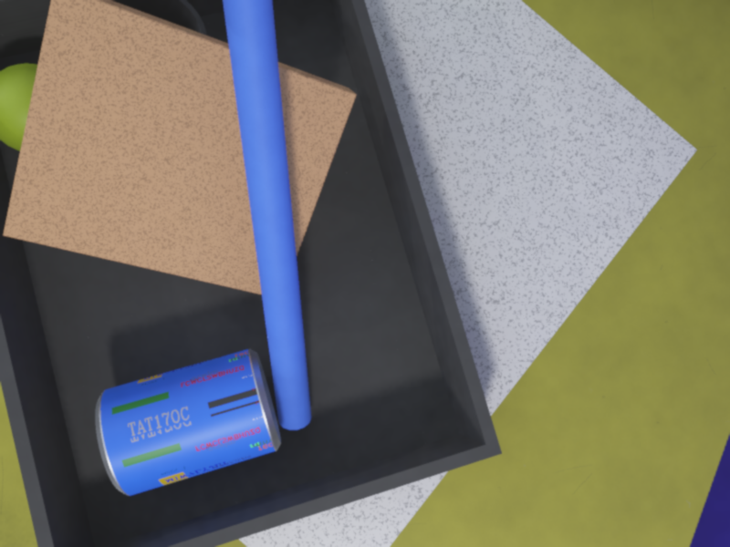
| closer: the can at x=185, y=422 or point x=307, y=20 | the can at x=185, y=422 |
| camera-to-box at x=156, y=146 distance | 0.418 m |
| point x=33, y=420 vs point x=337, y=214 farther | point x=337, y=214 |
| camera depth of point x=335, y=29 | 0.557 m |
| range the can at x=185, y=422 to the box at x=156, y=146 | 0.177 m |
